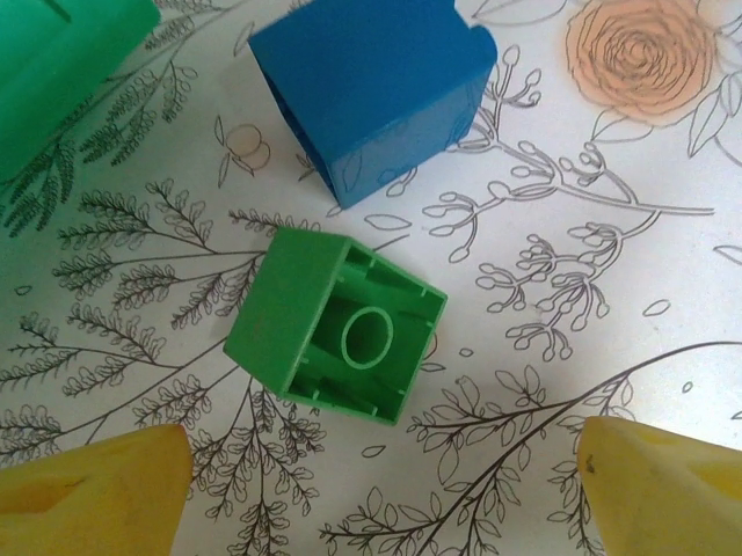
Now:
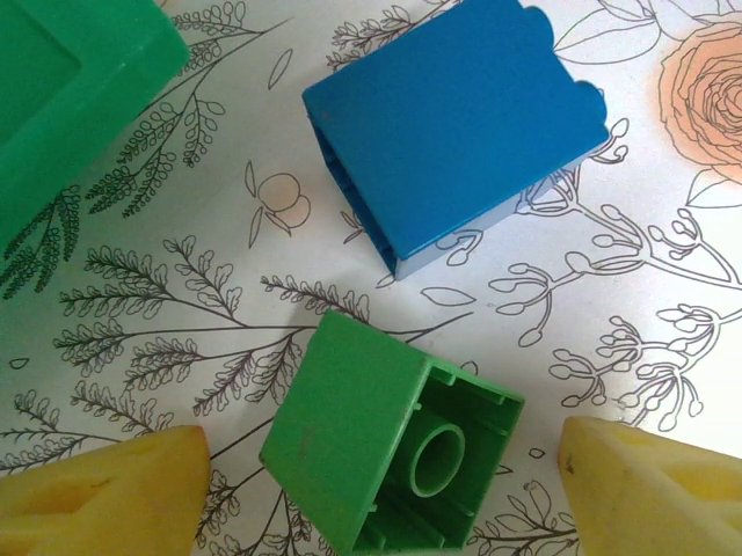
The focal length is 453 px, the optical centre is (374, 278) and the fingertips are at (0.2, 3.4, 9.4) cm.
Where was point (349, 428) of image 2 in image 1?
[288, 306]
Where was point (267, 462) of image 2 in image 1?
[229, 349]
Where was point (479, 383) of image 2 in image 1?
[400, 272]
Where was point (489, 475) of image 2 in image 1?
[417, 360]
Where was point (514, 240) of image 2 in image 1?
[444, 173]
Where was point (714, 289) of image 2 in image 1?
[617, 209]
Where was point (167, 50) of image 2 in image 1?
[141, 14]
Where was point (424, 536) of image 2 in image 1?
[358, 406]
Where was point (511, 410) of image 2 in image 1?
[435, 305]
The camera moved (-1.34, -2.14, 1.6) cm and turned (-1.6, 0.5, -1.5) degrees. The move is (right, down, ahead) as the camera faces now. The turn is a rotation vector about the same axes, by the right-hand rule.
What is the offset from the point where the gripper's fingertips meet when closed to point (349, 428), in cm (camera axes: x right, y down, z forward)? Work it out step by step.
Match in image 1: (288, 306)
Lens distortion: small
Corrected for the turn = (288, 306) rotated by (1.6, -0.5, 1.5) degrees = (283, 291)
Disparity in y = 291 - 428 = -137 px
Pixels from centre = 291 - 278 = 13 px
Depth = (focal length * move down - pixels from centre * move ahead) / disparity = (453 * (-2.14) - 13 * 1.6) / (-137) = (-969.42 - 20.8) / (-137) = -990.22 / (-137) = 7.2 cm
Right of the camera = (x - centre x) * depth / focal length = (349 - 374) * 7.2 / 453 = -0.4 cm
Down from the camera = (y - centre y) * depth / focal length = (428 - 278) * 7.2 / 453 = 2.4 cm
From the fingertips = (right, down, depth) - fingertips = (-0.4, 2.4, 7.2) - (0.2, 3.4, 9.4) = (-0.6, -1.0, -2.2) cm
Between the fingers? no
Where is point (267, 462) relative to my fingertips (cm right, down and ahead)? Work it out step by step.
Match in image 1: (229, 349)
Lens distortion: small
Corrected for the turn = (229, 349) rotated by (1.6, -0.5, 1.5) degrees = (224, 332)
Disparity in y = 332 - 462 = -130 px
Pixels from centre = 332 - 278 = 54 px
Depth = (focal length * move down - pixels from centre * move ahead) / disparity = (453 * (-2.14) - 54 * 1.6) / (-130) = (-969.42 - 86.4) / (-130) = -1055.82 / (-130) = 8.1 cm
Right of the camera = (x - centre x) * depth / focal length = (267 - 374) * 8.1 / 453 = -1.9 cm
Down from the camera = (y - centre y) * depth / focal length = (462 - 278) * 8.1 / 453 = 3.3 cm
From the fingertips = (right, down, depth) - fingertips = (-1.9, 3.3, 8.1) - (0.2, 3.4, 9.4) = (-2.1, -0.1, -1.3) cm
Between the fingers? maybe
